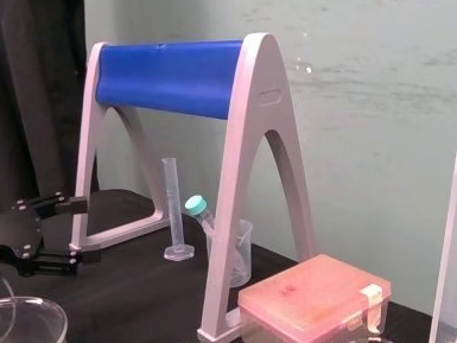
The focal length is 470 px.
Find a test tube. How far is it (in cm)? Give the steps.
Pixel: (179, 251)
Edge pixels: (177, 174), (179, 260)
Size in the image = sqrt((179 - 177)^2 + (260 - 174)^2) = 86 px
Actual size ≈ 11.4 cm
Depth = focal length * actual size / size in the image = 470 * 11.4 / 86 = 62.3 cm
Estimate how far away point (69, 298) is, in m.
0.55
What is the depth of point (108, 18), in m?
1.30
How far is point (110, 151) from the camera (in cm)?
154.3
